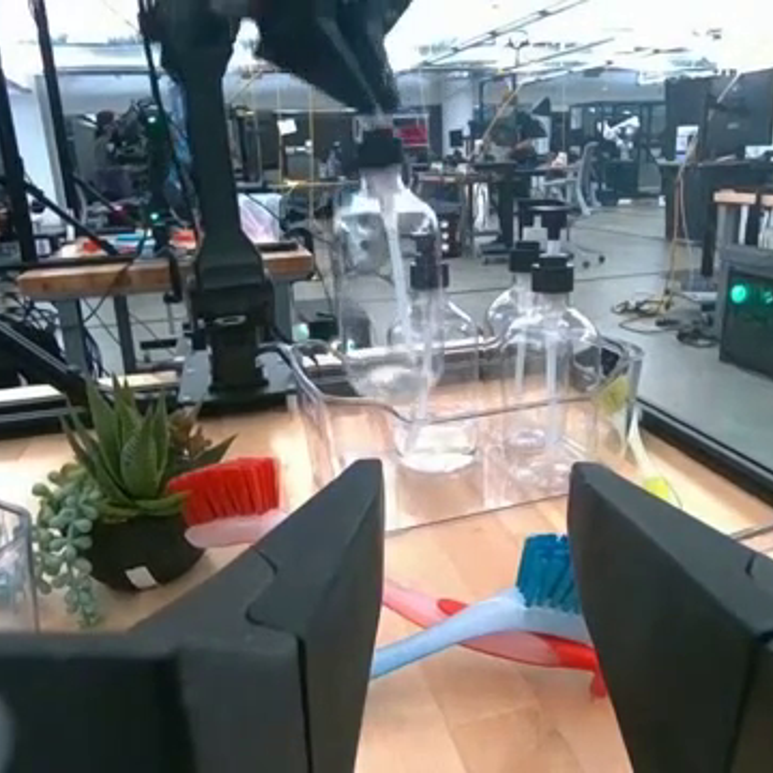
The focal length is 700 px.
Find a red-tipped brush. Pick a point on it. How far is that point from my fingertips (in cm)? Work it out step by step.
Where the fingertips would meet: pixel (474, 503), depth ≈ 10.9 cm
Red-tipped brush: pixel (230, 512), depth ≈ 39.4 cm
Forward = object depth - fingertip depth = 39.4 - 10.9 = 28.5 cm
Right of the fingertips ≈ -11.0 cm
Down from the fingertips ≈ 5.3 cm
Straight-line distance = √(forward² + right² + down²) = √(28.5² + (-11.0)² + 5.3²) = 31.0 cm
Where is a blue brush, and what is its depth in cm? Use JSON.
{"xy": [535, 608], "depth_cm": 33.6}
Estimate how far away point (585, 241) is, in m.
5.406
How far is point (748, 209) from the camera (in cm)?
356.8
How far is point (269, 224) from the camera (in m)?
2.432
